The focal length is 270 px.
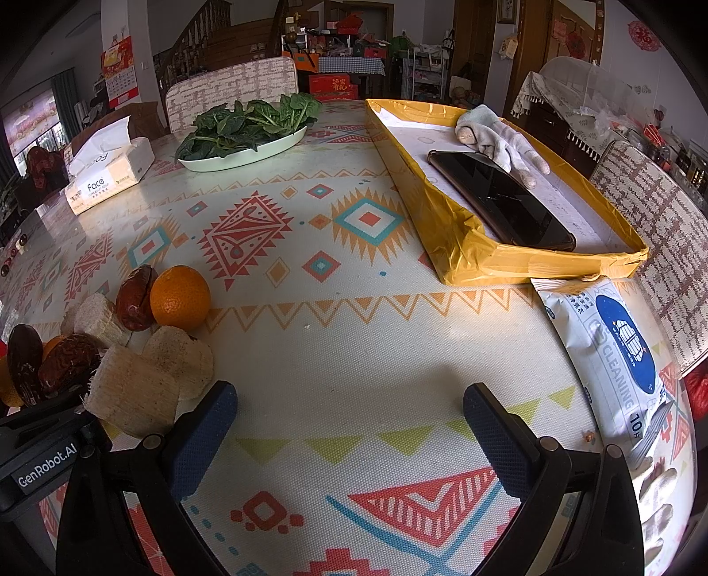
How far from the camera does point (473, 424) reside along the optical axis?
0.095m

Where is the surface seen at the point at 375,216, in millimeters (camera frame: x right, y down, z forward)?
(18, -64, 188)

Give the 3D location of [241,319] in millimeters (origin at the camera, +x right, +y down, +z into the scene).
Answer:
(-57, 7, 136)

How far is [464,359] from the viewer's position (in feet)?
0.400

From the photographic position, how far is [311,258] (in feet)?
0.531

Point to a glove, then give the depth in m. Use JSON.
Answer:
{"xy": [495, 137], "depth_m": 0.240}

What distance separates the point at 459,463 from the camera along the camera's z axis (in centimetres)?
9.3

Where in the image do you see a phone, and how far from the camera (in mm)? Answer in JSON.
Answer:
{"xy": [504, 203], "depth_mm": 183}

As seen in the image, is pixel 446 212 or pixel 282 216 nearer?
pixel 446 212

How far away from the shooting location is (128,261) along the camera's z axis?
0.548 ft

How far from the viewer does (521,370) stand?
117 mm

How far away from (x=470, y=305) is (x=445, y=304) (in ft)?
0.050

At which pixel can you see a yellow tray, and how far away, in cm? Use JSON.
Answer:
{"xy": [460, 248], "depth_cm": 12.1}

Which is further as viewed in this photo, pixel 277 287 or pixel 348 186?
pixel 348 186

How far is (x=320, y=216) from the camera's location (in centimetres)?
18.8

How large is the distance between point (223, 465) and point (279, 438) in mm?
29

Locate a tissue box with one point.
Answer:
[110, 177]

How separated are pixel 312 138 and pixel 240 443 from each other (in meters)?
0.331

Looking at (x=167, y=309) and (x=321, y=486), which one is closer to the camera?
(x=321, y=486)

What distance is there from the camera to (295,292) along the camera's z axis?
0.146 metres

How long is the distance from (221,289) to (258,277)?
2.4cm
